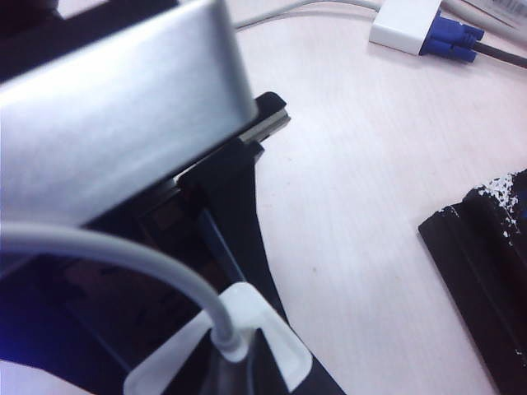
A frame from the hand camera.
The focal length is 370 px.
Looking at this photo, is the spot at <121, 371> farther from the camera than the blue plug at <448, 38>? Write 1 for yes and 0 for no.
0
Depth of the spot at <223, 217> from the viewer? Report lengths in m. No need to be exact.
0.12 m
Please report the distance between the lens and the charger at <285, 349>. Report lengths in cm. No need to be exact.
10 cm
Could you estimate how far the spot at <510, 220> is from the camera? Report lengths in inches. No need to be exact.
7 in
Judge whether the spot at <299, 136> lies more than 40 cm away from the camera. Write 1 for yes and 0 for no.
0
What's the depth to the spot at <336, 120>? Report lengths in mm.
237 mm
